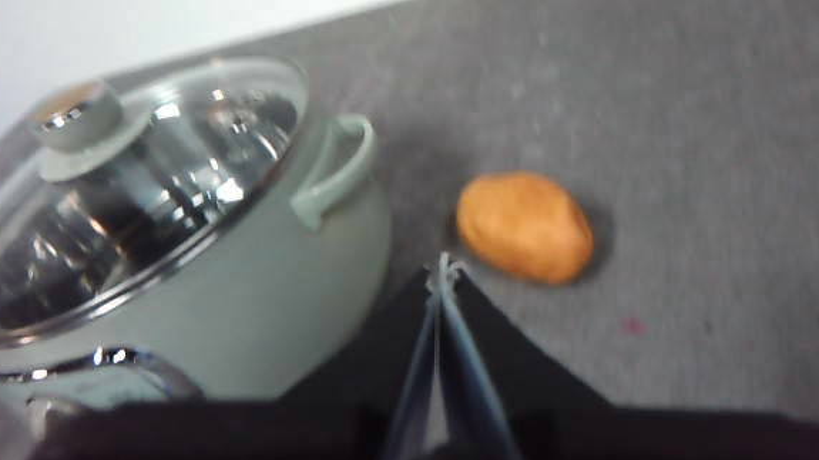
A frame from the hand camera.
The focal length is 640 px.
how wide would u say the potato at (527, 227) is
Use a full sentence.

The potato at (527, 227) has a width of 9cm.

Estimate the camera's range to the potato at (527, 227). Use a full sentence.

The depth of the potato at (527, 227) is 36cm.

